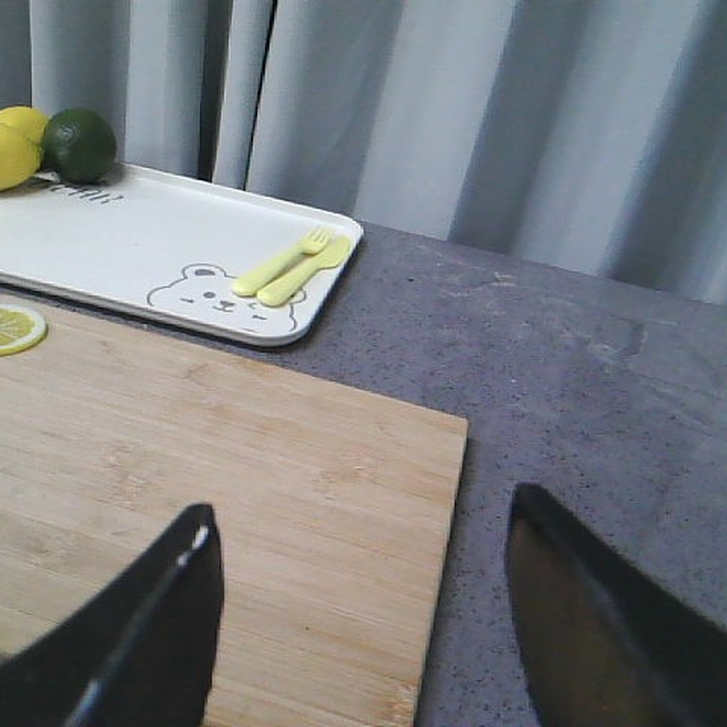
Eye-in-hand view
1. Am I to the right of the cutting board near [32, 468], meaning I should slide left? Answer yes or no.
Yes.
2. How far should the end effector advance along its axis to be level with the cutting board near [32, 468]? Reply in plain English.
In the pointing direction, the distance still to close between the jaws and the cutting board near [32, 468] is 22.8 cm.
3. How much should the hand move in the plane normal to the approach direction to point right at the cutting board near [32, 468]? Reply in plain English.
The sideways and vertical offset from the gripper's axis to the cutting board near [32, 468] is 16.5 cm left and 11.6 cm down.
